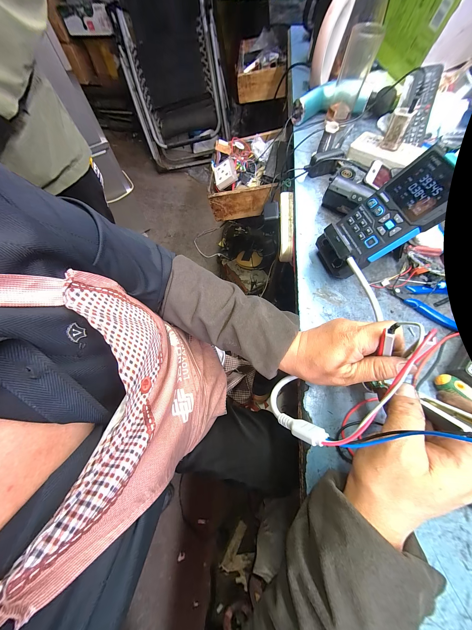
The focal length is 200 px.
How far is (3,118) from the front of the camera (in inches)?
12.37

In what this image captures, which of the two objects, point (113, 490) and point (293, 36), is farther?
point (293, 36)

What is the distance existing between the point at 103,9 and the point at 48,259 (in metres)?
1.934

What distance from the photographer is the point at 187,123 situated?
4.985 ft

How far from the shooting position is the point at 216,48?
3.847 feet

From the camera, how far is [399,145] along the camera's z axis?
431 millimetres

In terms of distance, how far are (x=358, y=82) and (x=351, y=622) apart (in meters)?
0.894

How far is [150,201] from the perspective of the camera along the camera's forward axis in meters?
1.606

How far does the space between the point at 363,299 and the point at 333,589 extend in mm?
340

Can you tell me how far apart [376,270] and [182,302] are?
35.2cm

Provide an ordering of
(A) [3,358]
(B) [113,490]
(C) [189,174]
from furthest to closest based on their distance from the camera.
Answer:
(C) [189,174] > (B) [113,490] > (A) [3,358]

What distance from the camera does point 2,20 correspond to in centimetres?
26.9

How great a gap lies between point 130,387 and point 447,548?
39.1 centimetres

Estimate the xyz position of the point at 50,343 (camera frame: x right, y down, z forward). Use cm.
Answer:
(-13.1, 2.0, 14.1)

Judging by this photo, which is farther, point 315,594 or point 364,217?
point 364,217

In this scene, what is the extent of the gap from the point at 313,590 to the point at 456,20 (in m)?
0.970

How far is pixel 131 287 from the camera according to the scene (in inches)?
9.60

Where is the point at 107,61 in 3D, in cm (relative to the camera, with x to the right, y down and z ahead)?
(-88.9, -175.5, 138.6)

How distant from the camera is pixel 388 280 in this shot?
0.350 meters

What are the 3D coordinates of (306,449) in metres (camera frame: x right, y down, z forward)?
(0.092, 0.176, 0.262)

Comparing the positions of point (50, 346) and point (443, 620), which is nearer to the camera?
point (50, 346)

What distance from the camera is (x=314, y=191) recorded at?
44.9 centimetres

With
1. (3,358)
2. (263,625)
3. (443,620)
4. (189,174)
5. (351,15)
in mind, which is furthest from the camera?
(189,174)
